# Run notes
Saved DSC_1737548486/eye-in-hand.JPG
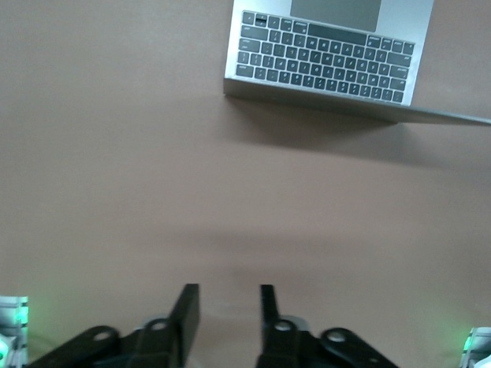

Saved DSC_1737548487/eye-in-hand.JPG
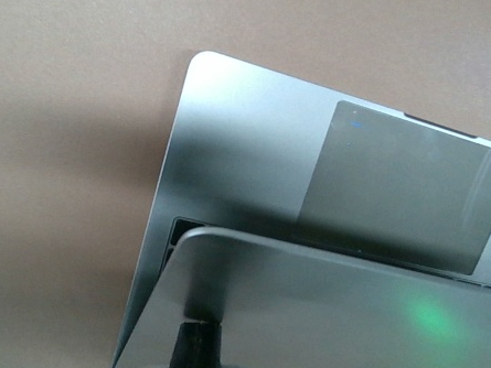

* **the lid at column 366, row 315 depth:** 17.7 centimeters.
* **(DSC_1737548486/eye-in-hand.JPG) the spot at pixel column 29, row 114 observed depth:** 45.1 centimeters.
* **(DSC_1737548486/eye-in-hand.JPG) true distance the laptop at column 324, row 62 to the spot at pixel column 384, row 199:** 25.0 centimeters.
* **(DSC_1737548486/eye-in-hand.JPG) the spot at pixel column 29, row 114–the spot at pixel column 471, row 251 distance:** 78.2 centimeters.
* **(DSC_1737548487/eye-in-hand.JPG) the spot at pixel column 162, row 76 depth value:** 22.3 centimeters.
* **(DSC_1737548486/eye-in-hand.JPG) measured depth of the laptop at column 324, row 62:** 46.8 centimeters.
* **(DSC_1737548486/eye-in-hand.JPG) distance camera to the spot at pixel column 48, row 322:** 51.4 centimeters.
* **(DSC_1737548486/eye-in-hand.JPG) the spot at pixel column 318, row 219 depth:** 52.1 centimeters.
